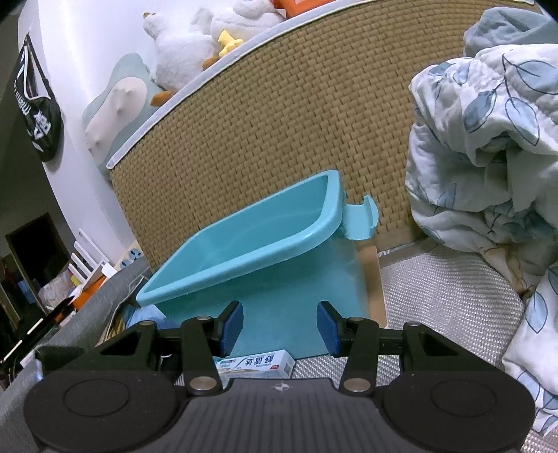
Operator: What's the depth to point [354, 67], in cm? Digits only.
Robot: 33.8
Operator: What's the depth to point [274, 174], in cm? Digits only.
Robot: 44.3
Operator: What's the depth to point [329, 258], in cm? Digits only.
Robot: 21.0
